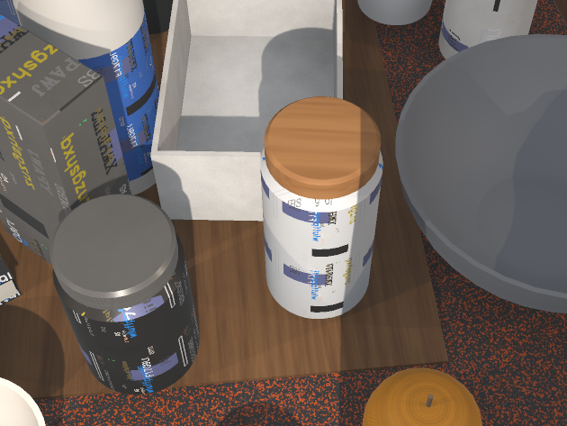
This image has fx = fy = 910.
Between the jar located at [126, 292] and the bin located at [238, 78], the one closer to the camera is the jar.
Between point [480, 250] and the box located at [28, 122], the one closer to the camera is the box located at [28, 122].
Between point [160, 60] and point [311, 423], the one closer to the camera is point [311, 423].
Between point [564, 305] and point [251, 5], the one closer to the camera is point [564, 305].
Between point [407, 83] and point [14, 159], the one closer to the camera is point [14, 159].
The direct distance between point [311, 423] and the bin located at [238, 78] works out to 26.1 centimetres.
Going straight from the box located at [28, 122] to point [251, 5] covers 26.7 centimetres.
